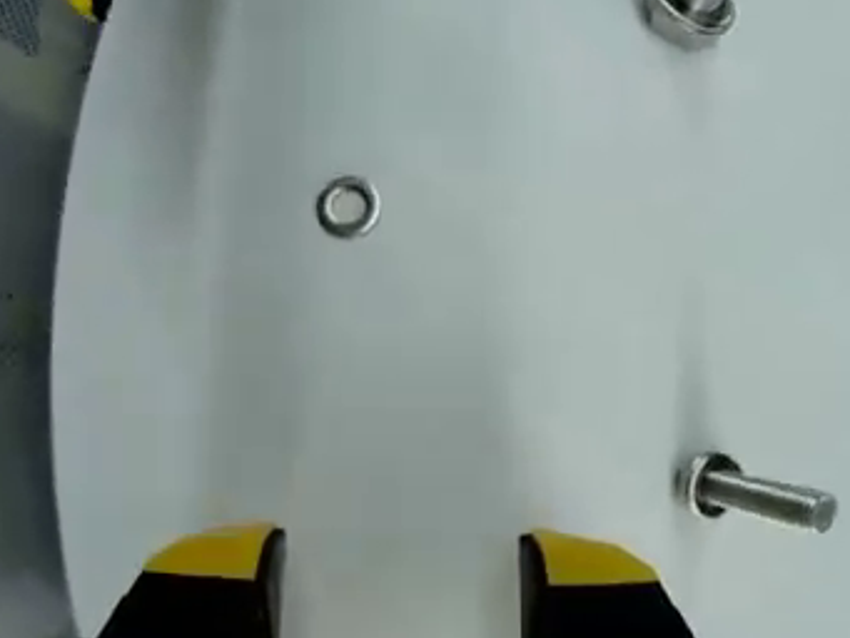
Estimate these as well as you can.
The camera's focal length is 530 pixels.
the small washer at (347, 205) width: 1.9 centimeters.
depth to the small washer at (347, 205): 16.0 centimeters.
